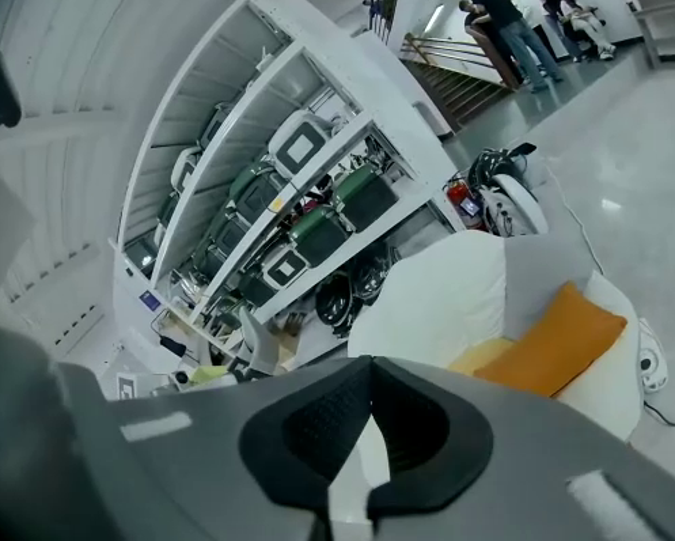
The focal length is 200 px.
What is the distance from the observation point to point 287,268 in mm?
1245

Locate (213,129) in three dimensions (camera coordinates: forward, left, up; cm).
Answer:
(87.9, 66.5, 70.7)

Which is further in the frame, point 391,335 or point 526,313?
point 391,335

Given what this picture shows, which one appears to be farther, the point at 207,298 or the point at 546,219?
the point at 207,298

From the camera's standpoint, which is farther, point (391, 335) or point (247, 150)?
point (247, 150)

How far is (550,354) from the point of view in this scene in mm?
280

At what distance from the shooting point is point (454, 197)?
100.0 cm

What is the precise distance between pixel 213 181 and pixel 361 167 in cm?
86.8

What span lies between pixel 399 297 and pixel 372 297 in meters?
0.520

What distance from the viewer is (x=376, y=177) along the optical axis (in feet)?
2.818

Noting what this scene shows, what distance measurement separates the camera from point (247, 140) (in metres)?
1.013

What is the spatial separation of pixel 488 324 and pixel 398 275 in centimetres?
33.0

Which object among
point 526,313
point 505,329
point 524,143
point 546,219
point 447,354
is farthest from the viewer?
point 524,143

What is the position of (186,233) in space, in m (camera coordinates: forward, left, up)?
(1.319, 1.074, 0.249)

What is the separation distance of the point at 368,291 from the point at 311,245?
1.361 feet

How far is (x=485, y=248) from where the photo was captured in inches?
20.07

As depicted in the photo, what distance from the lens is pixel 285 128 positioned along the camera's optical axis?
814 millimetres

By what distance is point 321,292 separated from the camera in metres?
1.455

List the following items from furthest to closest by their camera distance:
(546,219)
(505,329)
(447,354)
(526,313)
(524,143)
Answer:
(524,143) → (546,219) → (447,354) → (505,329) → (526,313)

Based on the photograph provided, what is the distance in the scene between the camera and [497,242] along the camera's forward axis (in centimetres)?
49.0

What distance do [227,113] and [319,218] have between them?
722 mm

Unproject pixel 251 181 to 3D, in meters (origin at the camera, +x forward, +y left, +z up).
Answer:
(0.943, 0.428, 0.427)

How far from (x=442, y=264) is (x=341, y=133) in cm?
61.4
